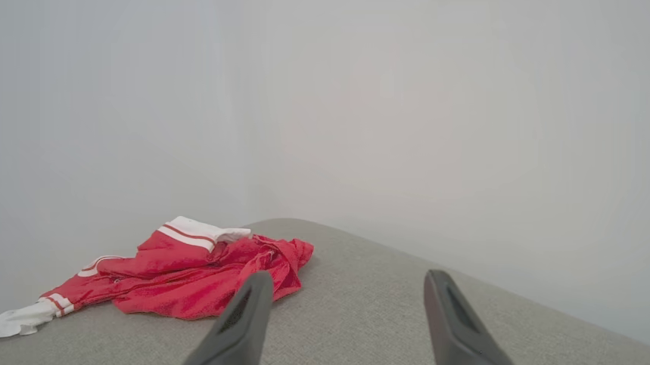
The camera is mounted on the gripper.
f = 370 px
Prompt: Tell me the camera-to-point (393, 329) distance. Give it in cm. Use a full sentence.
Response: The estimated depth of point (393, 329) from the camera is 35 cm.

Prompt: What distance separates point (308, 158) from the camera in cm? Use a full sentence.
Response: Along the camera's viewing axis, point (308, 158) is 80 cm out.

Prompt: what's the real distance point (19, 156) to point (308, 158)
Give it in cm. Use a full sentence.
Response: As the crow flies, point (19, 156) to point (308, 158) is 57 cm.

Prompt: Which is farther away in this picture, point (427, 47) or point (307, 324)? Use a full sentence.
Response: Comparing how far point (427, 47) and point (307, 324) are from the camera, the farther is point (427, 47).

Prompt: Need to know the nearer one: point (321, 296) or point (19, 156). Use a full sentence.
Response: Of point (321, 296) and point (19, 156), the shallower in depth is point (321, 296).

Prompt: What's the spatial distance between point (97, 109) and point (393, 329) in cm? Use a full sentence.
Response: Between point (97, 109) and point (393, 329), the distance is 78 cm.

